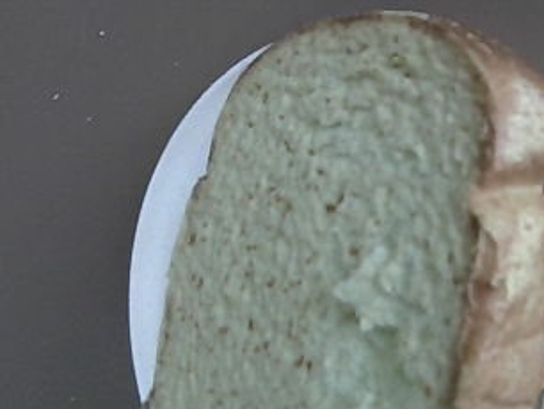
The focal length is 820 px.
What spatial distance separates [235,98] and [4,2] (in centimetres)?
26.5

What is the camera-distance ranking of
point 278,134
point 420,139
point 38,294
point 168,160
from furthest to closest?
1. point 38,294
2. point 168,160
3. point 278,134
4. point 420,139

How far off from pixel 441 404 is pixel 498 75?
57 mm

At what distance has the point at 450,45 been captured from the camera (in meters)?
0.146

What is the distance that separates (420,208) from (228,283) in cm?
4.9

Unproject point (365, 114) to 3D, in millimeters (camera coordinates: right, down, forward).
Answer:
(18, -17, 156)

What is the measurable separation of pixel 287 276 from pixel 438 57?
5.2 centimetres

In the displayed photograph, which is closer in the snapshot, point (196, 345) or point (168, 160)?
point (196, 345)

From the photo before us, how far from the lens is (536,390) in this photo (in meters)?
0.141

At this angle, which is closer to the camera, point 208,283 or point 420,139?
point 420,139

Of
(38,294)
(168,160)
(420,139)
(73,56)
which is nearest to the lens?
(420,139)

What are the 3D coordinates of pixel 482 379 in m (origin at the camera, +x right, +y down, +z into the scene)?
(0.035, 0.029, 0.136)

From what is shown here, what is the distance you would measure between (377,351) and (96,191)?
249 mm

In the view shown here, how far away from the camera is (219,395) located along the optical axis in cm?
17.3

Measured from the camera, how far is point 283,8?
301mm

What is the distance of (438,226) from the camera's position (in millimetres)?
142

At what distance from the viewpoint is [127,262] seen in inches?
14.47

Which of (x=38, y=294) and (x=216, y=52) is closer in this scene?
(x=216, y=52)

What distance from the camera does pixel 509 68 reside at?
14.2cm

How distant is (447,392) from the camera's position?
13.8 centimetres

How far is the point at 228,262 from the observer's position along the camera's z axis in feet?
0.576

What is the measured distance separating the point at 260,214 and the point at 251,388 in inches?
1.35

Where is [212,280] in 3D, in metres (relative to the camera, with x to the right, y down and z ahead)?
(-0.012, 0.016, 0.178)
